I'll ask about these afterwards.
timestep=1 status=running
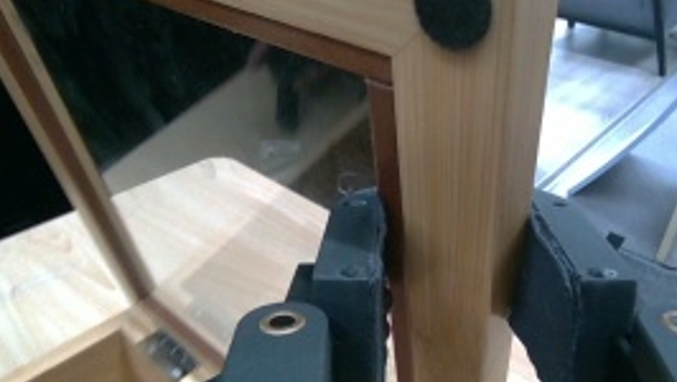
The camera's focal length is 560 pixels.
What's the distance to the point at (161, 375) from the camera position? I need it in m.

0.293

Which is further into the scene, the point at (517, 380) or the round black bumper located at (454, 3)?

point at (517, 380)

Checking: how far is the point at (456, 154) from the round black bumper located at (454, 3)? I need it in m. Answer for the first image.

0.021

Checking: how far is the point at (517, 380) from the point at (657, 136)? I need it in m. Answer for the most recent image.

2.218

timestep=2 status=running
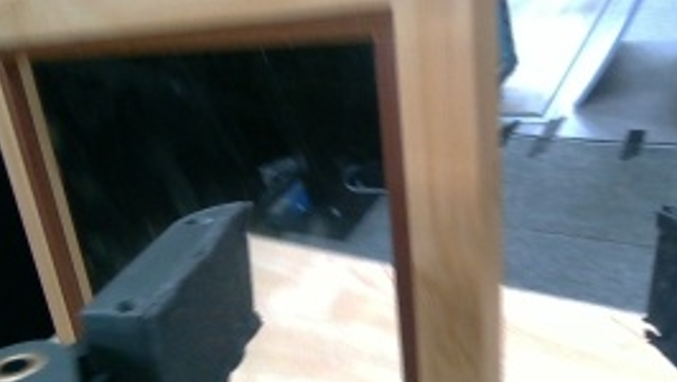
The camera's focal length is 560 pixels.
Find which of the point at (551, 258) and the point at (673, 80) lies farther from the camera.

point at (673, 80)

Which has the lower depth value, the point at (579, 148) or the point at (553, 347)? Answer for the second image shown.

point at (553, 347)

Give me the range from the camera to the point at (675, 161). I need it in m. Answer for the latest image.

1.433

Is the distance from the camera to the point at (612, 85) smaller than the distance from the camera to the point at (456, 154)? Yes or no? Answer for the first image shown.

no

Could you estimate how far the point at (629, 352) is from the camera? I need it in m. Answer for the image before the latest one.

0.068

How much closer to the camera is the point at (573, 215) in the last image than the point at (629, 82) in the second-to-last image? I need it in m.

1.371

